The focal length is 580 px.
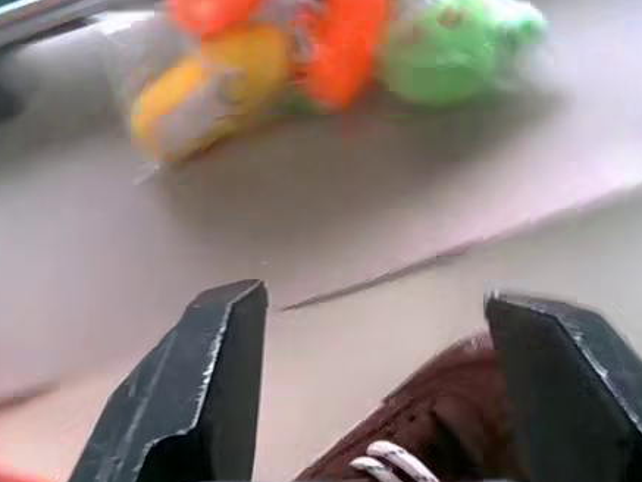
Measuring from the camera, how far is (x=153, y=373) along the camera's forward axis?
2.71 inches

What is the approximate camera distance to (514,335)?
94mm

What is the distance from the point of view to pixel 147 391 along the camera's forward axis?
0.07 metres

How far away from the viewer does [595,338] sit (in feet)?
0.24

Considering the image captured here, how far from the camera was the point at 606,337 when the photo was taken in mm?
73

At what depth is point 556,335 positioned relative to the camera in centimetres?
7.7

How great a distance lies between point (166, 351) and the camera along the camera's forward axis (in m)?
0.07

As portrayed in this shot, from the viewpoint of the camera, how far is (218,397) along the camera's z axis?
6.8 cm

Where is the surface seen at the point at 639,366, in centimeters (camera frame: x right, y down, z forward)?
(3.9, 1.5, 6.8)

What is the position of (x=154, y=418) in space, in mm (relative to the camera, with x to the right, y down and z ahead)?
(-18, 19, 63)

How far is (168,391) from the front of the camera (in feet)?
0.22

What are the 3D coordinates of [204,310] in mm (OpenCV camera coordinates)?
(-16, 10, 80)
